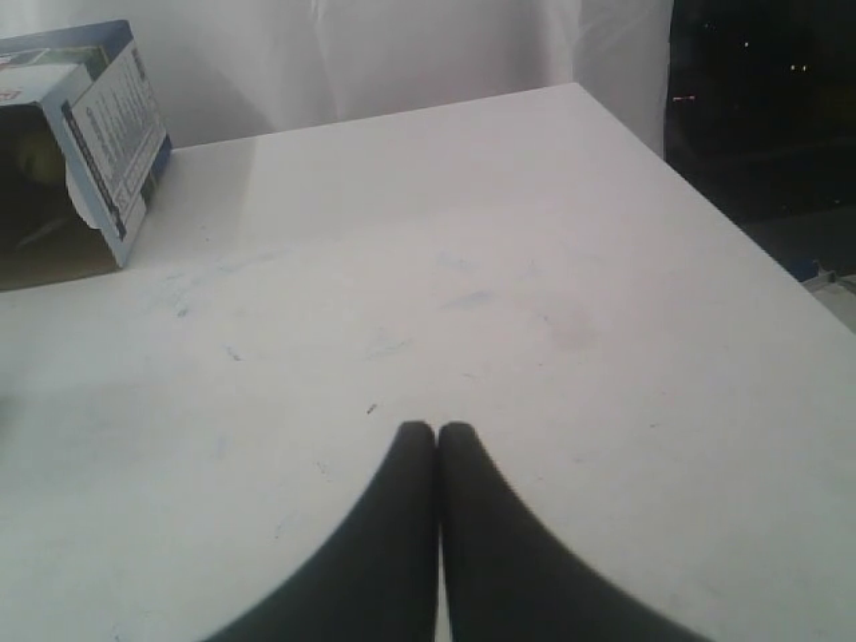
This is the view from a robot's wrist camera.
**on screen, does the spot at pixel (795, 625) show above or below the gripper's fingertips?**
below

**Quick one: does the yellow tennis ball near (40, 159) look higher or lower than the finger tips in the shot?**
higher

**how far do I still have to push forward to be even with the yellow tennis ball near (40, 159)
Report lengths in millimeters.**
roughly 348 mm

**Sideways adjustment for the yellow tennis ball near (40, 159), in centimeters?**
left by 25.2 cm

